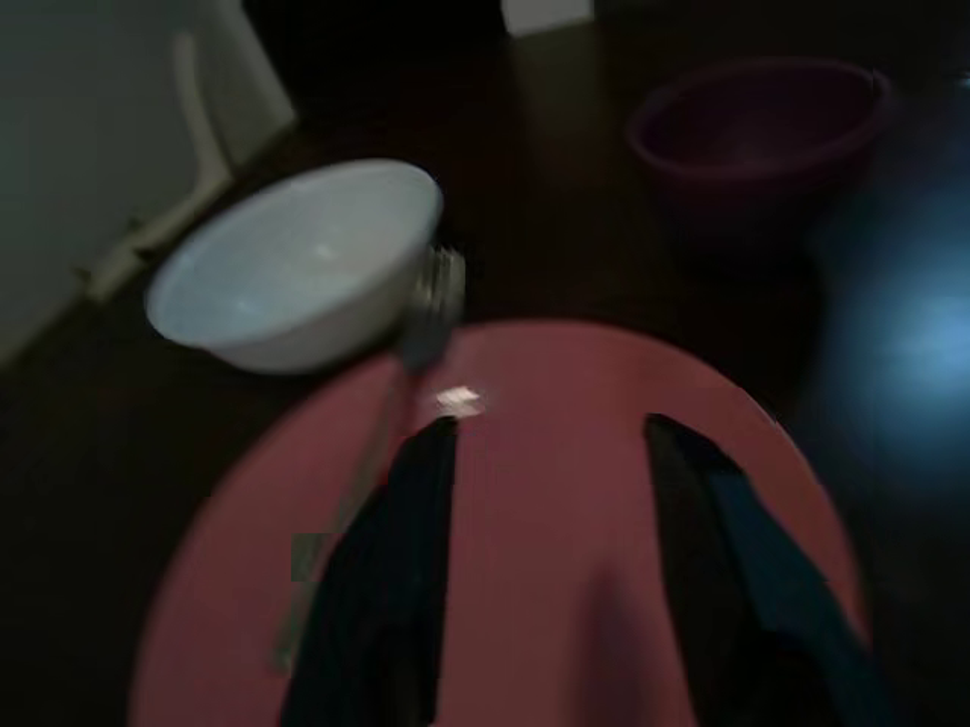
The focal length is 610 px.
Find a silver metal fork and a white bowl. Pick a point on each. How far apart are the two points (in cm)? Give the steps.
Silver metal fork: at (435, 303), depth ≈ 28.2 cm
White bowl: at (305, 271), depth ≈ 35.8 cm
Gap across the image ≈ 8.7 cm
Depth gap = 35.8 - 28.2 = 7.6 cm
Total distance = √(gap across the image² + depth gap²) = √(8.7² + 7.6²) = 11.6 cm
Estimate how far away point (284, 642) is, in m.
0.189
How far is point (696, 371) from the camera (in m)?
0.203
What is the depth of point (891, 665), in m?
0.144
